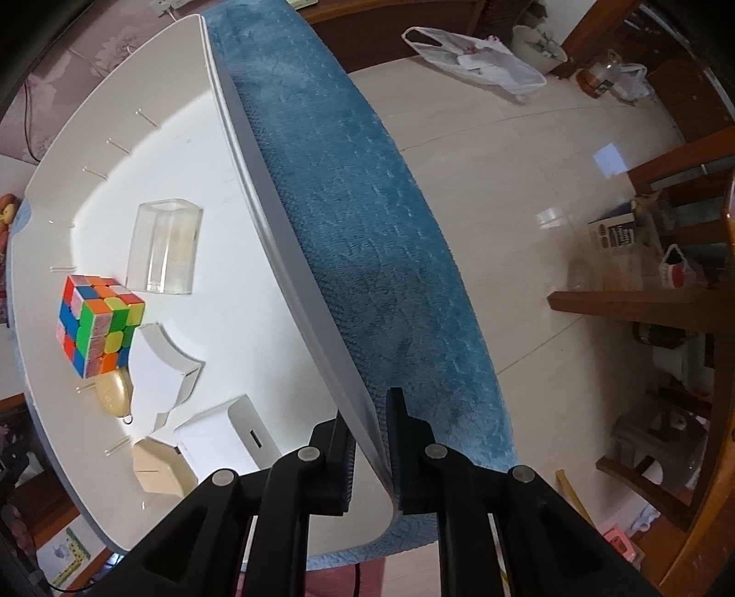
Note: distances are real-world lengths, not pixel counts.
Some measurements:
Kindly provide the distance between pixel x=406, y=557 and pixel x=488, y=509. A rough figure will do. About 132 cm.
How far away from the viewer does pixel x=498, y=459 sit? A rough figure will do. About 17 cm.
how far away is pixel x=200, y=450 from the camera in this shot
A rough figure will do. About 14 cm.
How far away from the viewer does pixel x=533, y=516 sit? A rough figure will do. About 5 cm.
